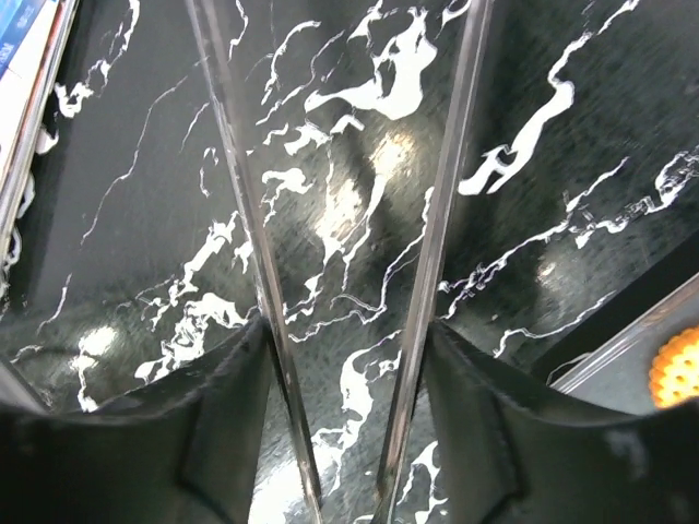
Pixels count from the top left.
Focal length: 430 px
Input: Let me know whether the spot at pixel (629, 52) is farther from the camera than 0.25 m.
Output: No
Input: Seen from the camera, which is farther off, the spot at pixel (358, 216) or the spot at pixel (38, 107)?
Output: spot at pixel (38, 107)
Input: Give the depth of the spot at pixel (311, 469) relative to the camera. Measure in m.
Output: 0.220
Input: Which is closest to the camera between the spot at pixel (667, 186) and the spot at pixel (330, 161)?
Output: spot at pixel (667, 186)
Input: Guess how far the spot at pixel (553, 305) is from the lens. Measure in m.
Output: 0.167
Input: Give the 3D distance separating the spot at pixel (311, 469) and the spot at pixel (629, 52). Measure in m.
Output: 0.225
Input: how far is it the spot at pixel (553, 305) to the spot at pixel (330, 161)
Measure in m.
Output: 0.108
